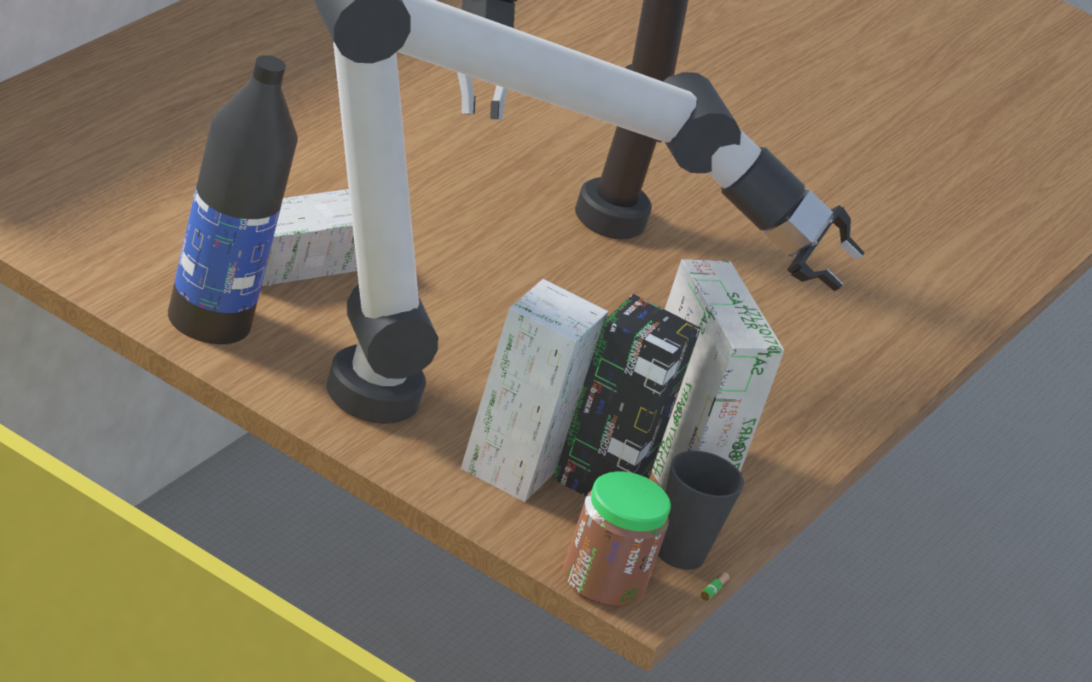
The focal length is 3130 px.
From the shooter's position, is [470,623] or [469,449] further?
[470,623]

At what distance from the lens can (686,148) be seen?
10.582 ft

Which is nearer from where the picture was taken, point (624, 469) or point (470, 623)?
point (624, 469)

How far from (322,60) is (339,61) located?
2.729 ft

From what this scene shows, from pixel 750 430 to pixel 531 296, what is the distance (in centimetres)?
26.5

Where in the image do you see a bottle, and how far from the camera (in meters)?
(235,210), 3.119 meters

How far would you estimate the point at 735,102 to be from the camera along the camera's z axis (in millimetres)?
3942

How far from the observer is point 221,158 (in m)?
3.096

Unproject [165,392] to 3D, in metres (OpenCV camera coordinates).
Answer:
(-0.522, 0.071, 4.296)

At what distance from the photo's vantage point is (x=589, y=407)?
10.195 feet

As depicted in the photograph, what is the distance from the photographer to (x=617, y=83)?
3.132m

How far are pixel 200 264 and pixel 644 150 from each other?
615mm

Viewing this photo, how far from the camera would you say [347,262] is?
11.067ft

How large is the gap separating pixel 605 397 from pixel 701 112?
329 mm

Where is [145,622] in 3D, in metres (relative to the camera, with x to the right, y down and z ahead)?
(-0.359, 0.253, 2.802)

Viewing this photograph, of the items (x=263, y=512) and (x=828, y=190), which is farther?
(x=263, y=512)

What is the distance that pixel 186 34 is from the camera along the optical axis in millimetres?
3725

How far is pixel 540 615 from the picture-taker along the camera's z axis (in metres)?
4.422

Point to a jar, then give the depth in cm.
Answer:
(618, 539), 296.4 cm
